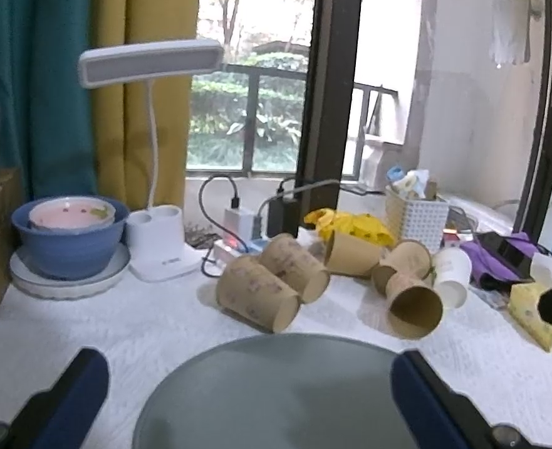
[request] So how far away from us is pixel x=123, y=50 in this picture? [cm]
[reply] 33.5 cm
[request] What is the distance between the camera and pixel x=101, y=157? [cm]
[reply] 51.2 cm
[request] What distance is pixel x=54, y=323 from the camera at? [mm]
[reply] 372 mm
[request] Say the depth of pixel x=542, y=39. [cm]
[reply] 93.1 cm
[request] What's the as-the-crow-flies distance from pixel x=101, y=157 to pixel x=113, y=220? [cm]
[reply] 10.6 cm
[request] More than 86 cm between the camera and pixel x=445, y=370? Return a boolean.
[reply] false
